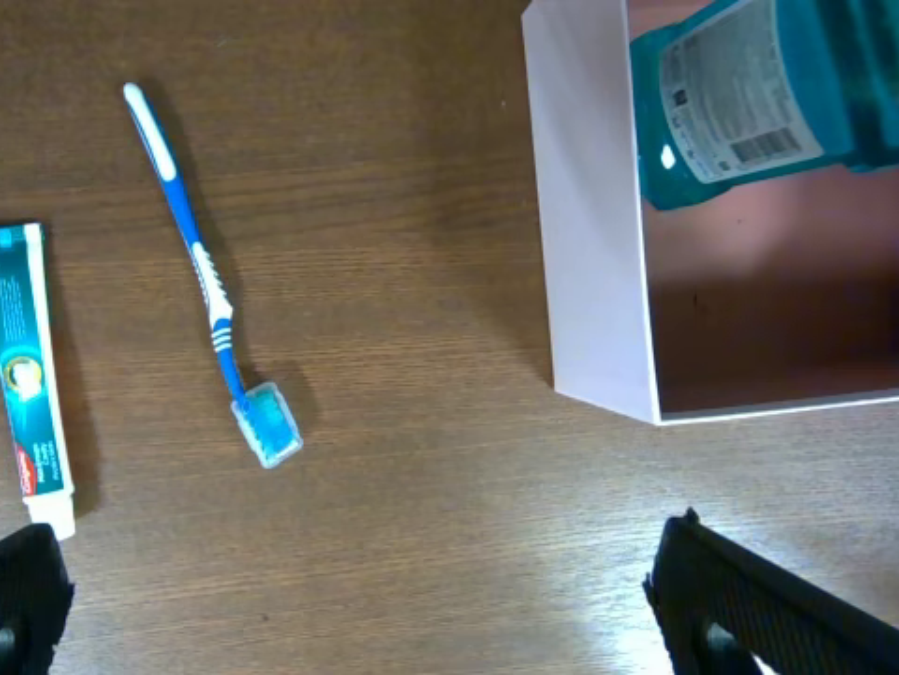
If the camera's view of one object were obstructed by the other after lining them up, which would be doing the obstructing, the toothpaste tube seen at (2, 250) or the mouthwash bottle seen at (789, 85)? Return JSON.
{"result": "the mouthwash bottle"}
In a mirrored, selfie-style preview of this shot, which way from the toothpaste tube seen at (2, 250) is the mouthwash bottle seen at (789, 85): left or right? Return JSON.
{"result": "left"}
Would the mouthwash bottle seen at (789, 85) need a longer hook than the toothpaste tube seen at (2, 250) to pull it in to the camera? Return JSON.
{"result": "no"}
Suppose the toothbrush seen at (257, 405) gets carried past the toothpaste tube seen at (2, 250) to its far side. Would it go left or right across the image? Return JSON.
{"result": "left"}
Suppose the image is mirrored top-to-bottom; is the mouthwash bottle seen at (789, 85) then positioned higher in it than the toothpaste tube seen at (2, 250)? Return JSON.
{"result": "no"}
